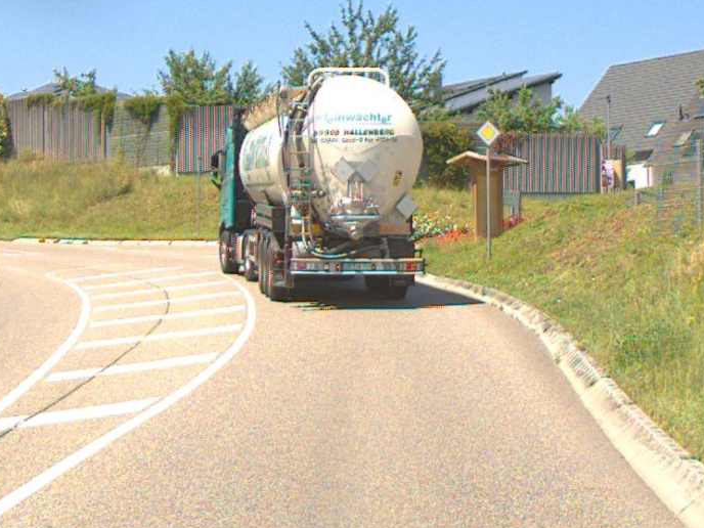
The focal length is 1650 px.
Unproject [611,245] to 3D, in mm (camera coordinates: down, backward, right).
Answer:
(-326, -29142, 4570)

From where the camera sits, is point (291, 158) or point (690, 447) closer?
point (690, 447)

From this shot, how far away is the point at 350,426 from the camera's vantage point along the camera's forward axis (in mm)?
12930

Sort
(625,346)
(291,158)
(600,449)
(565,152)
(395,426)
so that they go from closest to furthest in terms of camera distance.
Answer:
(600,449) → (395,426) → (625,346) → (291,158) → (565,152)

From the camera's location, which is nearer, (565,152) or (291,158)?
(291,158)

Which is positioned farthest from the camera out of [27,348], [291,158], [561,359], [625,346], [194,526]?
[291,158]

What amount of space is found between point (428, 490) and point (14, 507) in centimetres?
245

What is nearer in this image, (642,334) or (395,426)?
(395,426)

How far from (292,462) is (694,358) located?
433 centimetres

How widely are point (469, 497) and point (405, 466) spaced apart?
4.25 ft

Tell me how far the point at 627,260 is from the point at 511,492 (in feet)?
51.9

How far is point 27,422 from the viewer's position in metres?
12.9

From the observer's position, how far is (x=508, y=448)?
11755 mm

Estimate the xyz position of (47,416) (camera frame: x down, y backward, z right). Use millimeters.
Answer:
(1164, -13194, -2429)

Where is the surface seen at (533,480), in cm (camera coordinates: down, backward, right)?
(128, -1029, 112)

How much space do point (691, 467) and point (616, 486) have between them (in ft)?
1.66

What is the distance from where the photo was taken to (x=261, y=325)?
80.2 feet

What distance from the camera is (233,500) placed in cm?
946

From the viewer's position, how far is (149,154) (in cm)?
7846

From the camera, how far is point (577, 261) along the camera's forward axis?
2917 cm

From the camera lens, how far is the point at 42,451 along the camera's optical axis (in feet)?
36.7

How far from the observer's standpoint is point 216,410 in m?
14.0

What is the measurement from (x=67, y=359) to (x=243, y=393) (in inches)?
162
